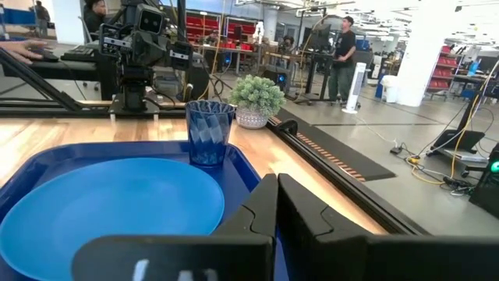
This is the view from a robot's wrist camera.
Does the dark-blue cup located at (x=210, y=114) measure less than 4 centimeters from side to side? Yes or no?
No.
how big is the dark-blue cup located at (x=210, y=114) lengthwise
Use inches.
~5 inches.
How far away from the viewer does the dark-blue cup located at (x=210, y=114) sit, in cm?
~42 centimeters.
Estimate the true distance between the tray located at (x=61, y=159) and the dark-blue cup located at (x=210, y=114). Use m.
~0.26 meters.
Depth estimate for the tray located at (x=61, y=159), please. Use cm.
~42 centimeters.
